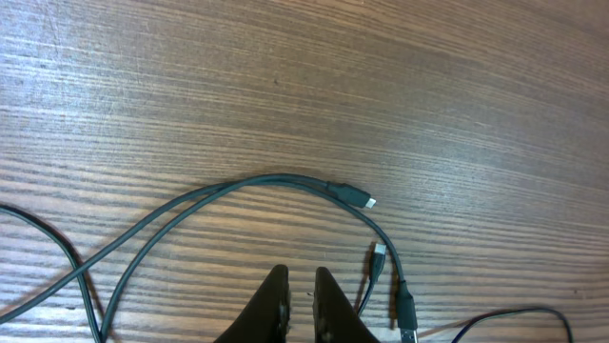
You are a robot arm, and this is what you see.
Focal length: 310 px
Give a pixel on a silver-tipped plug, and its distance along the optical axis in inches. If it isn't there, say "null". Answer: (378, 252), 9 in
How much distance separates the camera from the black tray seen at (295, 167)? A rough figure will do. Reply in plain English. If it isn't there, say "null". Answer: null
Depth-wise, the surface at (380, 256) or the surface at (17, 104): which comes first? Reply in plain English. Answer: The surface at (17, 104), I think.
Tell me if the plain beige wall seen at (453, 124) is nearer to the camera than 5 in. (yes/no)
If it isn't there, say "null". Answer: null
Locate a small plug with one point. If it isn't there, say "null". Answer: (363, 198)
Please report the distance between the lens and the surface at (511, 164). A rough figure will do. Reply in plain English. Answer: Maybe 10 in.
